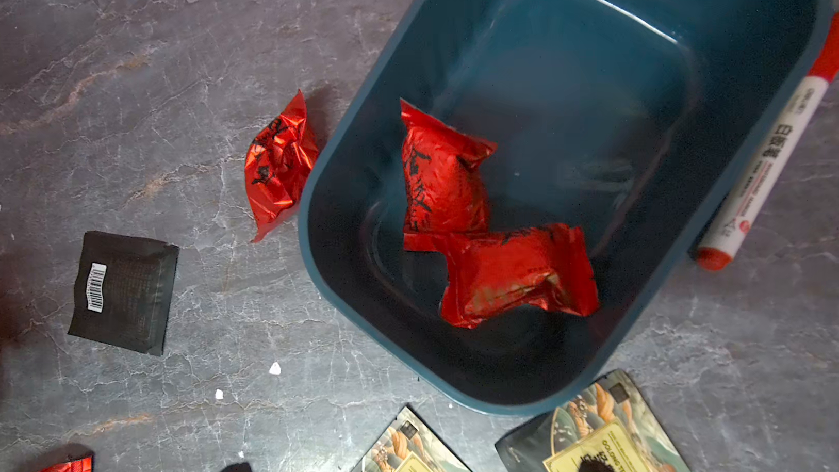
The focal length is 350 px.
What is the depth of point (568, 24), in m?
0.22
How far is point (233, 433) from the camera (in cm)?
25.4
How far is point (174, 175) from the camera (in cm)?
27.2
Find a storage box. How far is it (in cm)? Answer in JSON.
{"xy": [328, 199], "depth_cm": 19.2}
